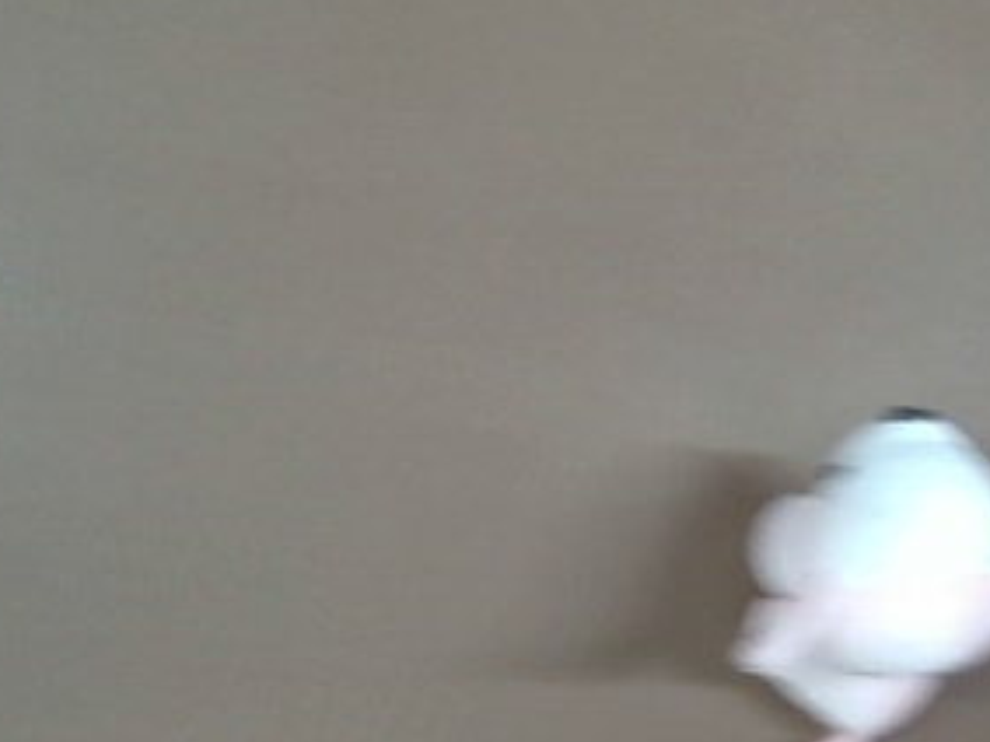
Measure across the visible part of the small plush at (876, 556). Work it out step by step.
Actual size ~ 10.3 cm
Endpoints: (818, 476), (960, 671)
Size in pixels = sqrt((960 - 818)**2 + (671 - 476)**2) = 241 px
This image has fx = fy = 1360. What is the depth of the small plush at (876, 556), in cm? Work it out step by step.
Distance from the camera = focal length * actual size / size in pixels = 1360 * 10.3 / 241 = 58.1 cm
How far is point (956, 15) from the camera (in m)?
0.74
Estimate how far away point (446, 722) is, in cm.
67.2
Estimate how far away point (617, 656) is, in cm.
69.1
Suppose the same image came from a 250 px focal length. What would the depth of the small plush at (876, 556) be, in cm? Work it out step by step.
Distance from the camera = focal length * actual size / size in pixels = 250 * 10.3 / 241 = 10.7 cm
